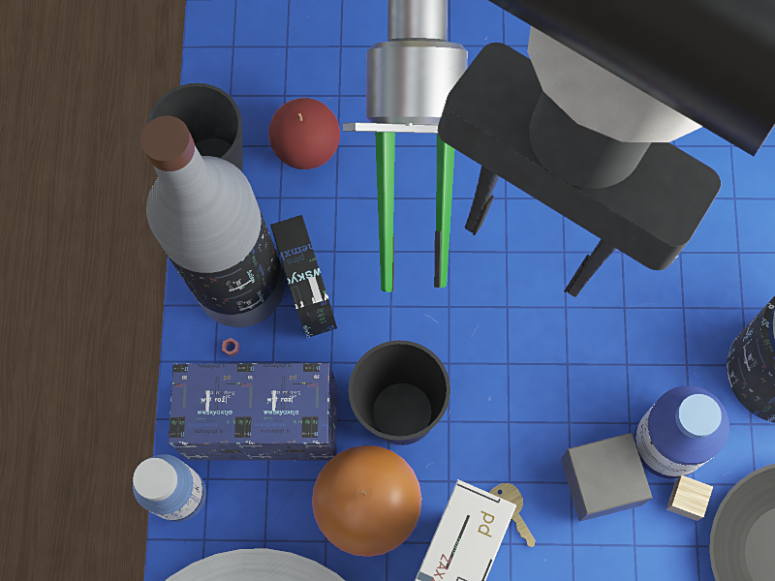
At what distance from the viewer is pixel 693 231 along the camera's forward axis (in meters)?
0.518

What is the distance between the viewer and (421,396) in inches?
38.85

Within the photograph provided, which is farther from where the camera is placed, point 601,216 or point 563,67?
point 601,216

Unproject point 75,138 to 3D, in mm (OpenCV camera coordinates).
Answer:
(-475, -230, 1836)

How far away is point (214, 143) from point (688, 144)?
41.2cm

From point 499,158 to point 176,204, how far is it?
324 millimetres

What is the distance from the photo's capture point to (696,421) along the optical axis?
85.9 centimetres

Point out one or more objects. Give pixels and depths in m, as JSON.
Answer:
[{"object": "cup", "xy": [399, 391], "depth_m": 0.989}, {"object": "cube", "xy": [689, 498], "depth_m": 0.934}]

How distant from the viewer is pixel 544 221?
40.61 inches

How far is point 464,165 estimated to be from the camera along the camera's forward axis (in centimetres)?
104.9

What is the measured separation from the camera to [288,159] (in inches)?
40.08

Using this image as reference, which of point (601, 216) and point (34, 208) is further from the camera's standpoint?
point (34, 208)

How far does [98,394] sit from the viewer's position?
1719 millimetres

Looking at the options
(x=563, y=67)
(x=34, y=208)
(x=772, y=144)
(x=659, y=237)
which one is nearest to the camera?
(x=563, y=67)

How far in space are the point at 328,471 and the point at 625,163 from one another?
47.4 centimetres

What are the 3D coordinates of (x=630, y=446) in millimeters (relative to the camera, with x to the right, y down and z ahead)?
(185, 119, 921)

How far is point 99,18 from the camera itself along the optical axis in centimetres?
189.5

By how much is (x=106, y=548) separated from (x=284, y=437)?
0.848m
